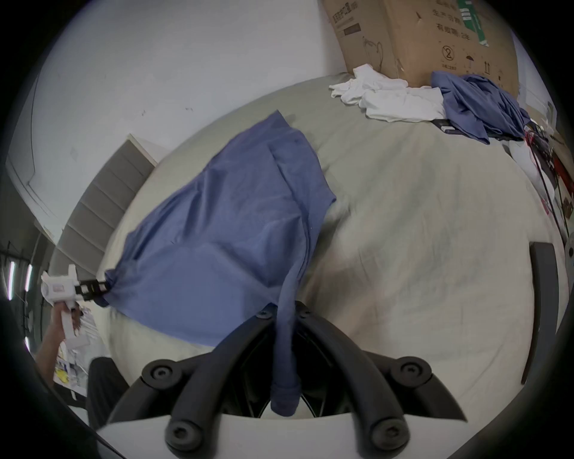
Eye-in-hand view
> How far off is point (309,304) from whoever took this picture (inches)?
Approximately 5.3 in.
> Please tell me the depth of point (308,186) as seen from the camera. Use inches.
Approximately 7.6 in.
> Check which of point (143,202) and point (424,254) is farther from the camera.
Point (143,202).
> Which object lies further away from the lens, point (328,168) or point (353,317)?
Point (328,168).
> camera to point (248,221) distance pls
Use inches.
Approximately 7.6 in.
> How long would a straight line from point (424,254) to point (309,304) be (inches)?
Approximately 4.3 in.
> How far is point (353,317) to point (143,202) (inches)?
Approximately 32.9 in.
